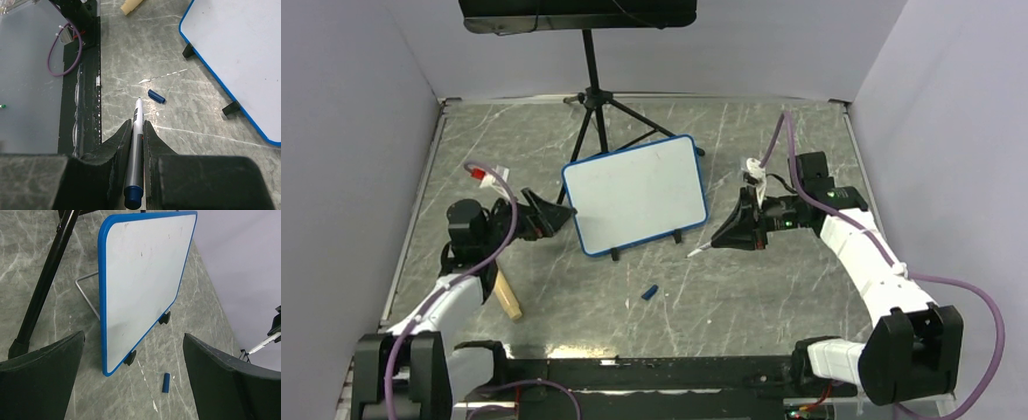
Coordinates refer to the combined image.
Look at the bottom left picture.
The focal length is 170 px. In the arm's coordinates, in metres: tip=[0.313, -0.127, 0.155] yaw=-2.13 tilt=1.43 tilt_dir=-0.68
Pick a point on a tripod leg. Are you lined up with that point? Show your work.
Tripod leg: pixel (48, 276)
Going straight down, the gripper lands at: (69, 363)
Error right in the image: about -0.071 m
Error up in the image: about 0.068 m
Image right, in the arm's axes = (cos(yaw), sin(yaw)) = (cos(-2.13), sin(-2.13)) = (-0.531, -0.848)
Image up, in the arm's axes = (-sin(yaw), cos(yaw)) = (0.848, -0.531)
Move = error right * image right + error up * image up = -0.071 * (-0.531, -0.848) + 0.068 * (0.848, -0.531) = (0.095, 0.024) m
Goal = tip + move = (0.313, -0.127) + (0.095, 0.024) = (0.408, -0.103) m
Length of the move = sqrt(0.095^2 + 0.024^2) = 0.098 m
Lined up (within 0.02 m)? 0.098 >= 0.02, so no
